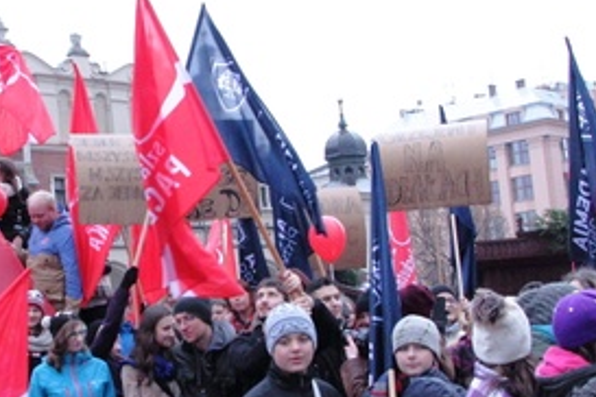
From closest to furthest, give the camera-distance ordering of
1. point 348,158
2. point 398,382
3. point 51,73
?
point 398,382, point 348,158, point 51,73

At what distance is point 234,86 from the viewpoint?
989cm

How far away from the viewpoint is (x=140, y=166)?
9453mm

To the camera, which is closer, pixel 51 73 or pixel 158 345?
pixel 158 345

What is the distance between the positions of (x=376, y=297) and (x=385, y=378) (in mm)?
460

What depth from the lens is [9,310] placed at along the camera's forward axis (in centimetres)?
685

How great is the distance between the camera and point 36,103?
1504cm

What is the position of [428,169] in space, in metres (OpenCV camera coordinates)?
(1.02, -0.23, 10.23)

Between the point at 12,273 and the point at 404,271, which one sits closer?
the point at 12,273

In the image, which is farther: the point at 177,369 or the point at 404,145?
the point at 404,145

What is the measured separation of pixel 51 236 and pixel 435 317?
365 centimetres

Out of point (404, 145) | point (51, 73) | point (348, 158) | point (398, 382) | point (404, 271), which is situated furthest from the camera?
point (51, 73)

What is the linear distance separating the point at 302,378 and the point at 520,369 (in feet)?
3.48

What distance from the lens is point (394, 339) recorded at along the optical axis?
20.2ft

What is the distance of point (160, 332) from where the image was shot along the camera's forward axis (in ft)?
26.7

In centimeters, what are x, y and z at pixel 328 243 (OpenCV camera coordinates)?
(36, 54, 1549)

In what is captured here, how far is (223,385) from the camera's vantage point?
25.0 feet

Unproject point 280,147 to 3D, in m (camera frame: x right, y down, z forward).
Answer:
(-0.14, -0.39, 9.73)

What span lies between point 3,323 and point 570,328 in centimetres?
323

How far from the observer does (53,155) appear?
46963mm

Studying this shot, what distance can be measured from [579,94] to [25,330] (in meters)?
6.52

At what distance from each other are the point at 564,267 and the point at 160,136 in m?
13.9

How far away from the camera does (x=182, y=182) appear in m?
8.75
